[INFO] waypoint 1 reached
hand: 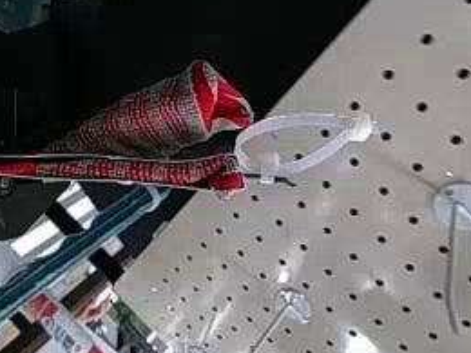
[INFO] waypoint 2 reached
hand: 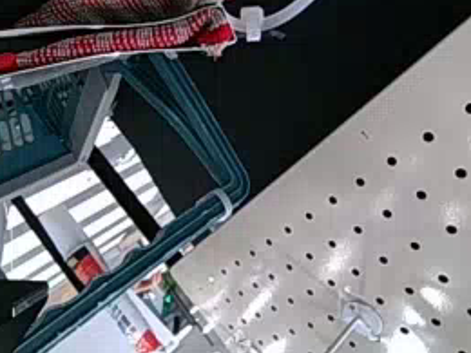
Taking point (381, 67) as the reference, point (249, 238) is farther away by 4.5 in.
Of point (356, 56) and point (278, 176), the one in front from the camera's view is point (356, 56).
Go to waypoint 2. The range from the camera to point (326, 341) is 14.7 in.
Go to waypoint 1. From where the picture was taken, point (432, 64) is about 9.1 in away.
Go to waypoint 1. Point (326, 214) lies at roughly 12.1 in from the camera.
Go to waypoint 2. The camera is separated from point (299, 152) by 13.2 in.
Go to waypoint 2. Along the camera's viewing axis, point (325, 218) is 12.4 in out.
